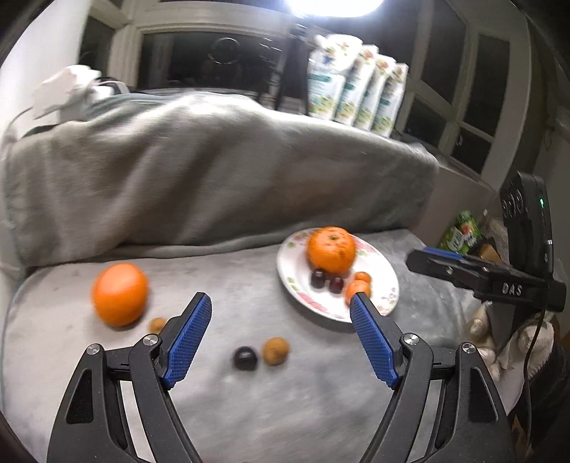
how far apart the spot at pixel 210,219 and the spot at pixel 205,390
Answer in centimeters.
Somewhere around 21.4 cm.
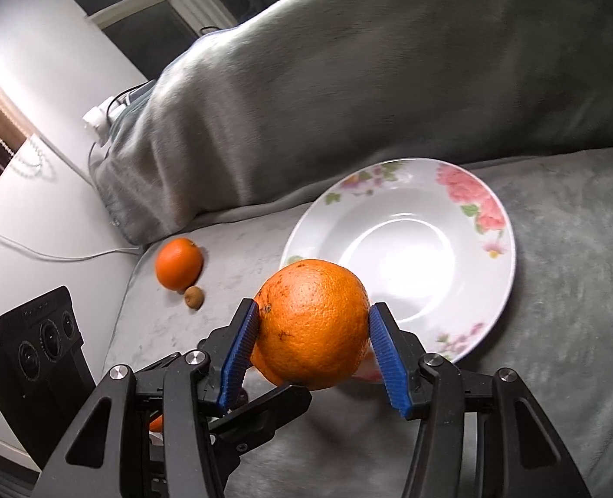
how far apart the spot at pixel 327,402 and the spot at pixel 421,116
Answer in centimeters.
Somewhere around 23.6 cm.
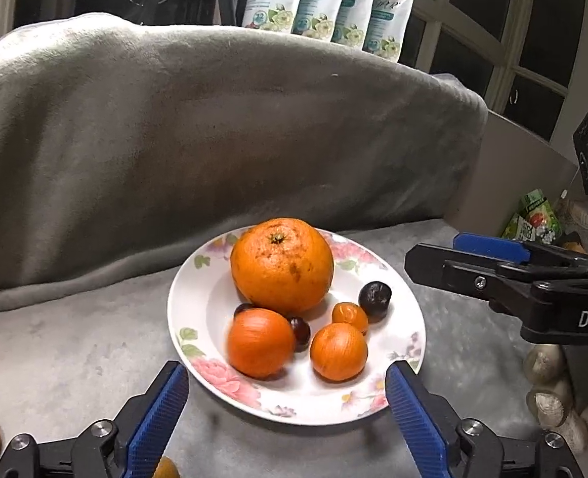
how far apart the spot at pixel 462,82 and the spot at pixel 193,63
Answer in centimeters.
Somewhere around 169.7 cm.
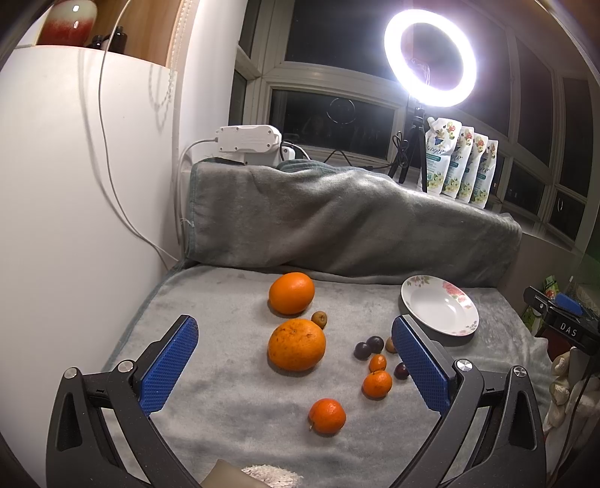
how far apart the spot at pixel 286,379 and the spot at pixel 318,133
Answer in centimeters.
Somewhere around 112.4 cm.
